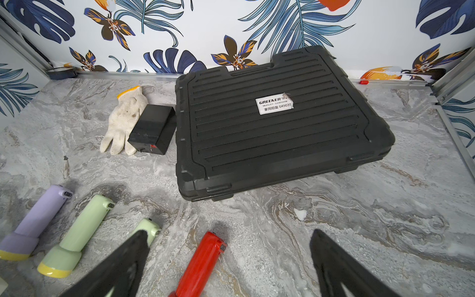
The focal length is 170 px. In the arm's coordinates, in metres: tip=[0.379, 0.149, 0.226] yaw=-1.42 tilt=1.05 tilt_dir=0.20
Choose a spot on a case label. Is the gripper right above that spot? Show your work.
Case label: at (274, 105)
Going straight down, the gripper lands at: (241, 254)
Gap right in the picture ≈ 0.072 m
Gap up in the picture ≈ 0.226 m
Picture right, in the arm's axes = (cos(yaw), sin(yaw)) = (cos(-1.42), sin(-1.42)) = (0.150, -0.989)
Picture up, in the arm's axes = (-sin(yaw), cos(yaw)) = (0.989, 0.150)
Move = gap right · picture right + gap up · picture up = 0.072 · (0.150, -0.989) + 0.226 · (0.989, 0.150) = (0.234, -0.037) m
New position = tip + move = (0.379, 0.149) + (0.234, -0.037) = (0.613, 0.112) m
Distance to move = √(0.234² + (-0.037)²) = 0.237 m
Lined up (within 0.02 m)? 0.237 ≥ 0.02, so no
